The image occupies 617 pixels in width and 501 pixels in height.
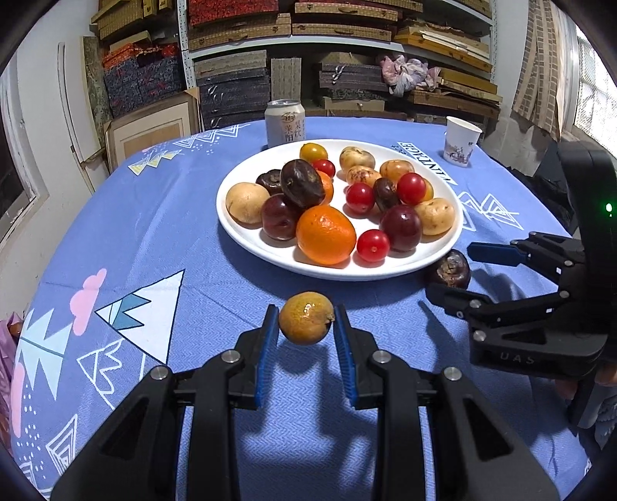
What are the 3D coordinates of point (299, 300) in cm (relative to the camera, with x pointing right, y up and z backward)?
(-0.3, -2.3, -11.7)

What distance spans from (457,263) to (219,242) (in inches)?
8.74

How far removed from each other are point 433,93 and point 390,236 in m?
1.336

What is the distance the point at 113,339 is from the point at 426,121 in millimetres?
1554

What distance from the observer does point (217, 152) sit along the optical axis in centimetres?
39.7

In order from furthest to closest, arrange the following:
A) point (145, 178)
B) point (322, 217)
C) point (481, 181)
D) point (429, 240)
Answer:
point (145, 178)
point (481, 181)
point (429, 240)
point (322, 217)

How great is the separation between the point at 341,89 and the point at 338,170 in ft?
3.569

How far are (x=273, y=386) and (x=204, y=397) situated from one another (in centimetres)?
8.9

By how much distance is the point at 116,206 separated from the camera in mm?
294

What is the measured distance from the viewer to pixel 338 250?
17.0 cm

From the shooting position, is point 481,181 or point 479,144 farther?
point 479,144

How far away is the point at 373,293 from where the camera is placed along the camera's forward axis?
0.180 metres

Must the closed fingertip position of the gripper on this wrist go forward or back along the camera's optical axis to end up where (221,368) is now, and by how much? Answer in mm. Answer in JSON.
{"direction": "back", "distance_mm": 61}

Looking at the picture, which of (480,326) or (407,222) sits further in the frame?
(407,222)

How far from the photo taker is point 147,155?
42.7 cm

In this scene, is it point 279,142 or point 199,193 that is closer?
point 199,193

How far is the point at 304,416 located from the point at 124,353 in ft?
0.496

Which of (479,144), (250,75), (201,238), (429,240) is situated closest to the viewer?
(429,240)

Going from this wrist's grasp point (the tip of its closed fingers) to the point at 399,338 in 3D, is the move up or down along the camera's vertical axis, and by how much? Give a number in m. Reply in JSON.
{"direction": "down", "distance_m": 0.025}

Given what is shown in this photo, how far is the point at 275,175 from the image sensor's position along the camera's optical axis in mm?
255

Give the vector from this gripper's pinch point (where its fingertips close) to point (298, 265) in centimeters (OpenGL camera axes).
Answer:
(-0.4, 2.8, -2.2)

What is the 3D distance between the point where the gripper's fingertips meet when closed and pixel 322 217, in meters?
0.072

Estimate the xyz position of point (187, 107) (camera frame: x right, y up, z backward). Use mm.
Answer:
(-612, 762, -946)

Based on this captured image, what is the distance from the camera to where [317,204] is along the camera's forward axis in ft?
0.600

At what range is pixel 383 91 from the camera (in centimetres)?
104.8

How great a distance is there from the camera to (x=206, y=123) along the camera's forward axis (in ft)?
3.682

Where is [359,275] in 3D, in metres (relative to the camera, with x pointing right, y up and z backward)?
(0.034, -0.013, -0.147)
